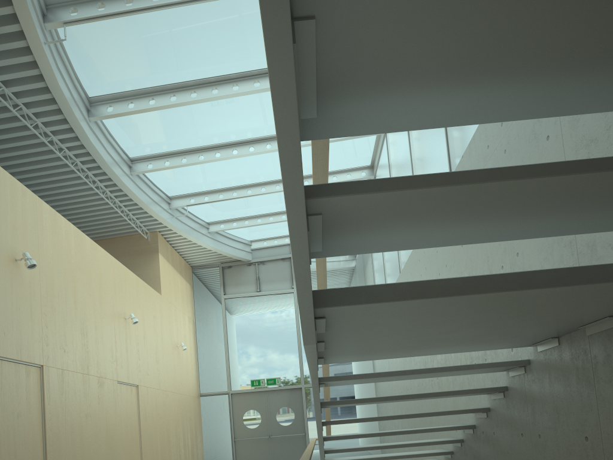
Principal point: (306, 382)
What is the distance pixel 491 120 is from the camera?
1.31m

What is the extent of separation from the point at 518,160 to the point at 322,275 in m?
1.58

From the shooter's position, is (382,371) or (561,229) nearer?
(561,229)

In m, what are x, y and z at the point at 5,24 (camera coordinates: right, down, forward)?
(-3.03, -3.60, 5.11)

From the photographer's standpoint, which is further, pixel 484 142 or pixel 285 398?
pixel 285 398

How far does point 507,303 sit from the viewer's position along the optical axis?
2.02 metres

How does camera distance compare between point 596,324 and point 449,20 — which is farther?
point 596,324

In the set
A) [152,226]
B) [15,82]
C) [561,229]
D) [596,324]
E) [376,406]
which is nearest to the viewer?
[561,229]

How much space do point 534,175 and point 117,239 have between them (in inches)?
438

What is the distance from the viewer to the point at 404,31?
99 cm

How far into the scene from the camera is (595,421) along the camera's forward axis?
2.82 m

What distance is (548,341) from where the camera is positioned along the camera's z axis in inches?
129

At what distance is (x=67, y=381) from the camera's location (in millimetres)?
6487

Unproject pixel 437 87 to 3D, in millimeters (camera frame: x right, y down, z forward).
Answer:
(299, -674, 1164)

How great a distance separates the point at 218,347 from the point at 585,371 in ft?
38.3

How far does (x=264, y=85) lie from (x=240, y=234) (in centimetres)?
631

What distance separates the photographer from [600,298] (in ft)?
6.80

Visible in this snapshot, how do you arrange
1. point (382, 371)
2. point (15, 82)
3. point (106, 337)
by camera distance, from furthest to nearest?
point (382, 371)
point (106, 337)
point (15, 82)

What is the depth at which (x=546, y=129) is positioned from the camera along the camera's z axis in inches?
122

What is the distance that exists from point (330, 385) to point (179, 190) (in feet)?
26.1

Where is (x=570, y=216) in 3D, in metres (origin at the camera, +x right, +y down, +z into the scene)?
(0.83, -0.52, 1.61)

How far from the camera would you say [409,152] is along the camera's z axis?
23.4 feet

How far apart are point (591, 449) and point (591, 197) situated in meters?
1.87
